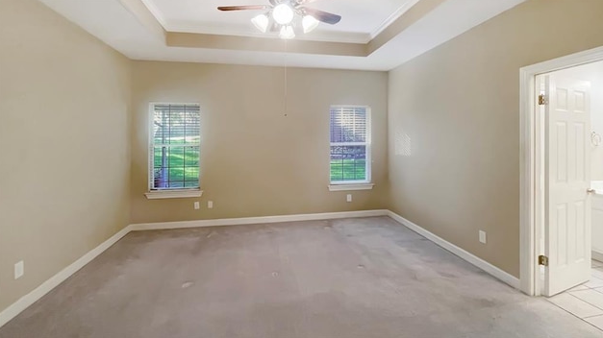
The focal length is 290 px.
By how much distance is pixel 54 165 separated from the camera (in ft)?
8.84

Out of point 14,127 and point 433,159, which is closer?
point 14,127

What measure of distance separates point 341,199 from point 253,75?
8.42 feet

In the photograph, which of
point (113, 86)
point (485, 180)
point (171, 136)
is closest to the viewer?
point (485, 180)

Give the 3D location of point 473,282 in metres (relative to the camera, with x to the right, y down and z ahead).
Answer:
(1.63, 1.07, 2.69)

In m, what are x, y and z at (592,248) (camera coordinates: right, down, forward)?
(3.33, 0.91, 3.25)

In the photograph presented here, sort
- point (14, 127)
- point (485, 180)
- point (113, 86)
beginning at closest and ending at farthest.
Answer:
point (14, 127) < point (485, 180) < point (113, 86)

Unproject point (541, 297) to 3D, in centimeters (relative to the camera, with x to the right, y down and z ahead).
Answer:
(205, 109, 243)

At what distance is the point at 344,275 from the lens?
2864mm

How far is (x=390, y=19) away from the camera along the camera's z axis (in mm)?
3371

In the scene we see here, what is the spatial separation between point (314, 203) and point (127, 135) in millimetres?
3070

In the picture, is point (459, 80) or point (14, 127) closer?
point (14, 127)

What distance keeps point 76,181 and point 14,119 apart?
97 centimetres

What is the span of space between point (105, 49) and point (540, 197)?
16.2 feet

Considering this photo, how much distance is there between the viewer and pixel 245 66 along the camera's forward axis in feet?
15.1

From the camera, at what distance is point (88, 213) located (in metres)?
3.29

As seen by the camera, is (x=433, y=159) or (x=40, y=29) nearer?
(x=40, y=29)

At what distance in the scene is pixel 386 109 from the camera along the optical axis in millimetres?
5103

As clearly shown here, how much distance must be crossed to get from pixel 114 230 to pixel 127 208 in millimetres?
473

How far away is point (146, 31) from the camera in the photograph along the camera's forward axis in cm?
317

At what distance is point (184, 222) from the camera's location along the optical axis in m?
4.57

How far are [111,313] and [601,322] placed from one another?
3666 mm

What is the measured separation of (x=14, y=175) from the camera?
2238 mm
